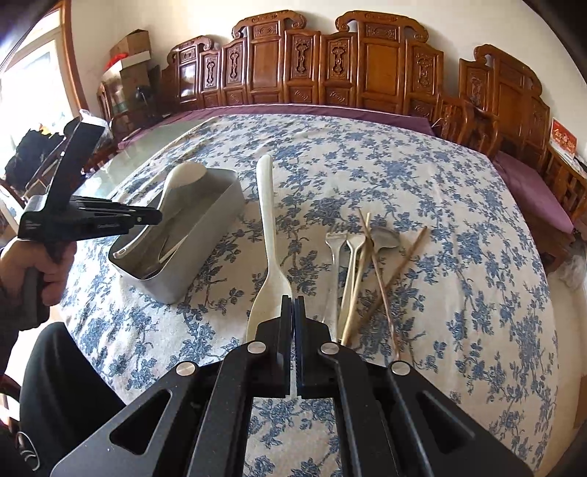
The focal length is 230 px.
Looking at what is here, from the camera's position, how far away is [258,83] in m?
1.17

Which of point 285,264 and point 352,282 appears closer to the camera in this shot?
point 352,282

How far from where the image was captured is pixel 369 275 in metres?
0.25

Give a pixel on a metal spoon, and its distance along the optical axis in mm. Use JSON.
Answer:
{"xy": [385, 238], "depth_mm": 279}

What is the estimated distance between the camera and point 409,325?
0.666 ft

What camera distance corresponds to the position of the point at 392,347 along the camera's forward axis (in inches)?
7.52

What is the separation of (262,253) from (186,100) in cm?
184.5

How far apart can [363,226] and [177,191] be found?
0.982 feet

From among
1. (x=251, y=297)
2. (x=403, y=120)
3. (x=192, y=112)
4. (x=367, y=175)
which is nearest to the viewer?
(x=251, y=297)

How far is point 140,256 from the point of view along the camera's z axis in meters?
0.29

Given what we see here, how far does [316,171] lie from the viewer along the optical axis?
0.40 meters

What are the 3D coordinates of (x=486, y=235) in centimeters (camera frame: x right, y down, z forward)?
(32.3, -2.1, 27.1)

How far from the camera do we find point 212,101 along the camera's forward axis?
1.34 m

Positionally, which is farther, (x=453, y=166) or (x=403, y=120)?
(x=403, y=120)

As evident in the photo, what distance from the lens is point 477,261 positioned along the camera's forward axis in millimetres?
242

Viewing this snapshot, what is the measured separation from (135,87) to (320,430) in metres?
2.29

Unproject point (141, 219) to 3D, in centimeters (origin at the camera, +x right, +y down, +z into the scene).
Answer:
(-17.1, -3.2, 21.5)

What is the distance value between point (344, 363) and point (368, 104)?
4.383 ft

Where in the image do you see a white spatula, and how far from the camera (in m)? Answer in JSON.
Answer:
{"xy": [267, 224], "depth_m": 0.151}
